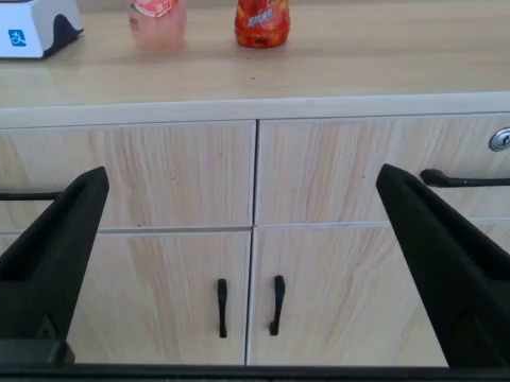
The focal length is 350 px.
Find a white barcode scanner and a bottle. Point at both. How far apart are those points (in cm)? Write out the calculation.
White barcode scanner: pixel (10, 28), depth ≈ 37.2 cm
Bottle: pixel (261, 17), depth ≈ 37.3 cm
Offset across the image ≈ 27.3 cm
Depth offset = 37.3 − 37.2 = 0.1 cm
Distance = √(offset across the image² + depth offset²) = √(27.3² + 0.1²) = 27.3 cm
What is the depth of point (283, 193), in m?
0.357
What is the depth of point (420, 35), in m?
0.420
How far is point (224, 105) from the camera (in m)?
0.296
